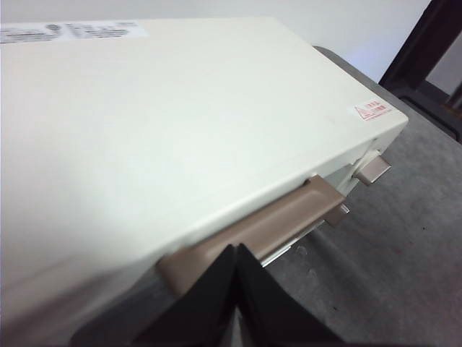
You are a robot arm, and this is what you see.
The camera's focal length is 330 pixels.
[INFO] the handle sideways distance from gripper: 1.7 centimetres right
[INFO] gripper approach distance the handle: 6.4 centimetres
